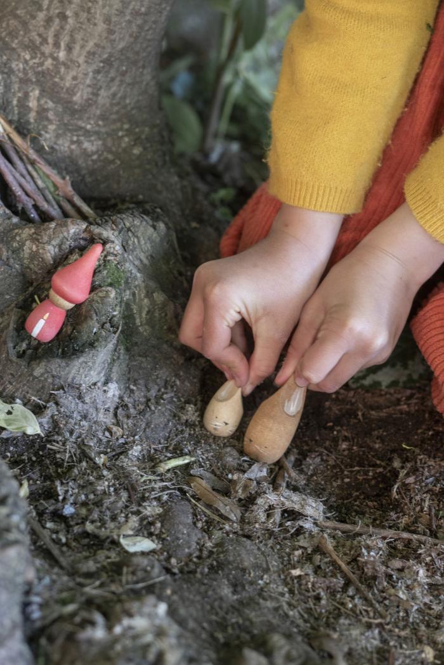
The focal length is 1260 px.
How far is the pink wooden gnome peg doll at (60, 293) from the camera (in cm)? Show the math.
Edges: (103, 247), (29, 335)
True span ≈ 7.0 cm
Span in the image = √((103 - 29)² + (335 - 247)²) = 115 px
Distance = focal length × true span / span in the image = 1260 × 7.0 / 115 = 76.7 cm
